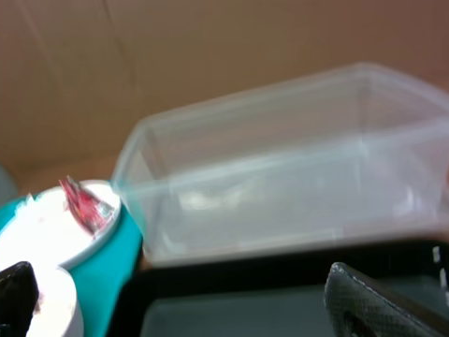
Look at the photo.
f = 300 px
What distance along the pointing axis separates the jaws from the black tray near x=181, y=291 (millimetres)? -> 138 mm
